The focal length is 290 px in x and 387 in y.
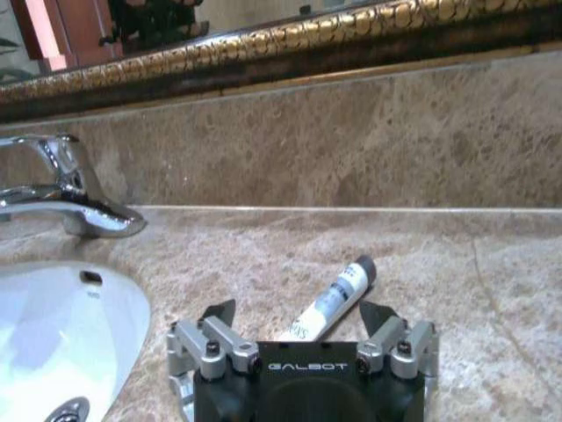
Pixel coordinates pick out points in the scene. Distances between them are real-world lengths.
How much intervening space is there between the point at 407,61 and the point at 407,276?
0.598 feet

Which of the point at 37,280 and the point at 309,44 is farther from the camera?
the point at 37,280

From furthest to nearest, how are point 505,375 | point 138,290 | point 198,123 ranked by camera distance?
point 198,123 → point 138,290 → point 505,375

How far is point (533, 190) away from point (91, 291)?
0.583m

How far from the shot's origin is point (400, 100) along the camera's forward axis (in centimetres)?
33.7

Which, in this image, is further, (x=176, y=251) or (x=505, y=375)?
(x=176, y=251)

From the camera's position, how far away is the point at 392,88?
0.336 metres

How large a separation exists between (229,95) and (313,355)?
33.1 centimetres

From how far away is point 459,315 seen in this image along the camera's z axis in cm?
22.9

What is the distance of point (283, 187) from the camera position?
1.364 feet

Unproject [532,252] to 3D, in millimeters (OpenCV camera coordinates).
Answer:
(240, 26, 274)

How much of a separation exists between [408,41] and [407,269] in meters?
0.185

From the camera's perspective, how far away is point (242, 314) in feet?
0.869

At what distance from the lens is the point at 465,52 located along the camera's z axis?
30.1 centimetres

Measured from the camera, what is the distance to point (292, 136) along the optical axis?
38.9cm

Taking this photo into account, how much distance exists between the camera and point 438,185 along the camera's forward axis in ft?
1.161

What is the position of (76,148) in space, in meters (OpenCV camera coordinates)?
(-0.286, -0.071, 0.394)
